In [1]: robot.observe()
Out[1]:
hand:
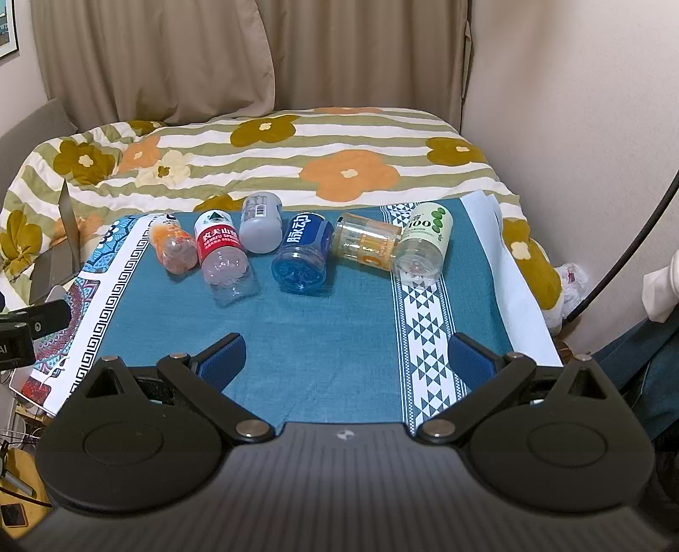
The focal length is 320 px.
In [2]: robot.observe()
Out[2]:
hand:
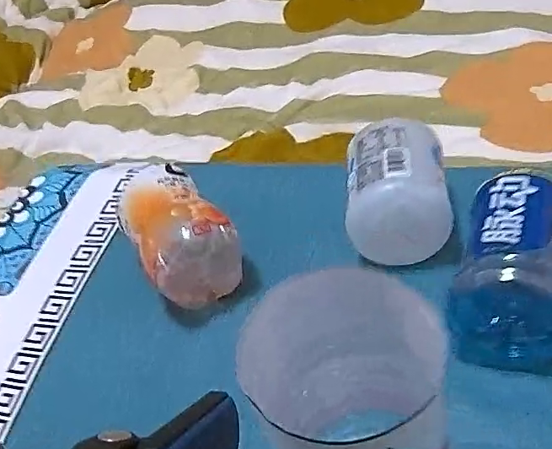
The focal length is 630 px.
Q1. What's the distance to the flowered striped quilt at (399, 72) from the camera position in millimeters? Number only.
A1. 823

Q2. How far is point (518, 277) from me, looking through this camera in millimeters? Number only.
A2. 262

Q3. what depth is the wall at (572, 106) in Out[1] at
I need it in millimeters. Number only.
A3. 559

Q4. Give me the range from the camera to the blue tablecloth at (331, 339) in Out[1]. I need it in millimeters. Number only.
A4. 320

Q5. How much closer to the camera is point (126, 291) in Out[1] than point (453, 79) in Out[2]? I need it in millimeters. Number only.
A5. 419

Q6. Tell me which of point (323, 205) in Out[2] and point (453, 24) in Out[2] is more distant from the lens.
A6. point (453, 24) in Out[2]

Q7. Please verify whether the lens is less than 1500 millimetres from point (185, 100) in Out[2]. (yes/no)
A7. Yes.

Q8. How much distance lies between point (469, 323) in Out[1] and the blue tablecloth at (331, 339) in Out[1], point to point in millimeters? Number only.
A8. 151

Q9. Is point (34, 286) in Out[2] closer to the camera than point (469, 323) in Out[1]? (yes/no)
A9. No.

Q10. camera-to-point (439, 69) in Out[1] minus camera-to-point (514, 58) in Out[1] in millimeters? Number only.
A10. 355

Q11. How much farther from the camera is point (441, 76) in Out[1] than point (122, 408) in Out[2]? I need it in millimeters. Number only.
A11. 789

